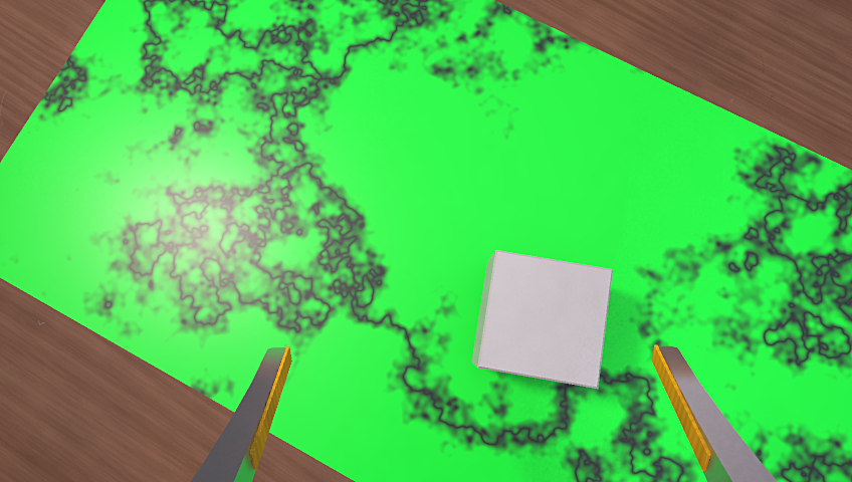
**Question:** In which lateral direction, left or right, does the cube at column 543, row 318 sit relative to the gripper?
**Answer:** Going by the photo, right.

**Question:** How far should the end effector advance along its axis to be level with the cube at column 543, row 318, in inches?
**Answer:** About 3.6 inches, forward only.

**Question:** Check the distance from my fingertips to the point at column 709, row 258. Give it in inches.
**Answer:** About 8.4 inches from the point at column 709, row 258.

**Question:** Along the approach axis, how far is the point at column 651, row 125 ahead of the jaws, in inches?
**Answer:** Roughly 7.8 inches.

